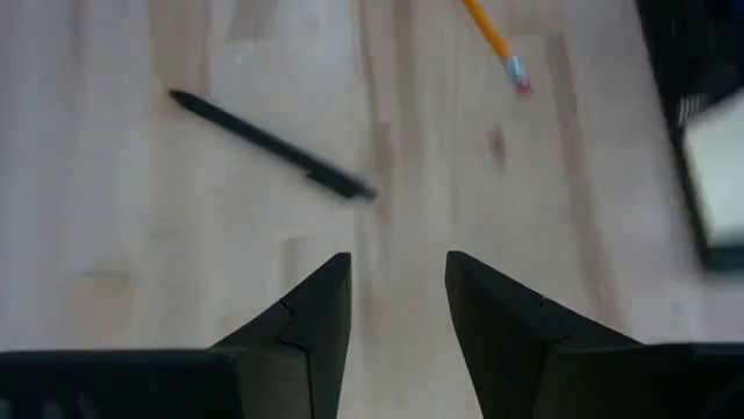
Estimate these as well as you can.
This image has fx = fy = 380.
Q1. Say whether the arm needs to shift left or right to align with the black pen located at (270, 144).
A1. left

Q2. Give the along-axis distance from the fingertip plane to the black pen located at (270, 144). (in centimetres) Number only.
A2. 12.9

